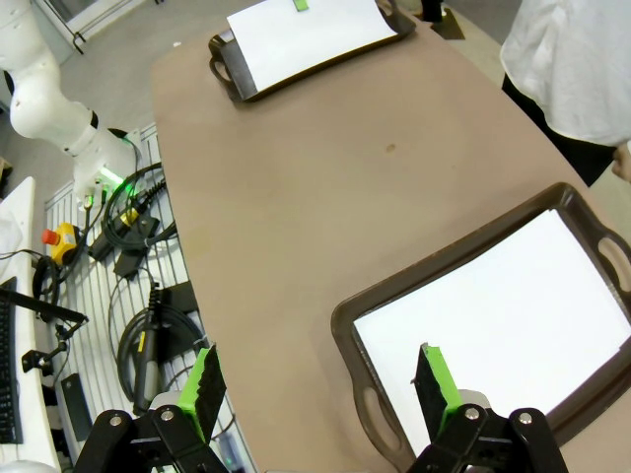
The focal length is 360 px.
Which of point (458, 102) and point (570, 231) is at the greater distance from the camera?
Point (458, 102).
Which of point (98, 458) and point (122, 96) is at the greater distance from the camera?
Point (122, 96).
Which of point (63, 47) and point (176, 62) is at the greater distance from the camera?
Point (63, 47).
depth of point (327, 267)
46.9 cm.
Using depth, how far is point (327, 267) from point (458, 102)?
34.8 cm.
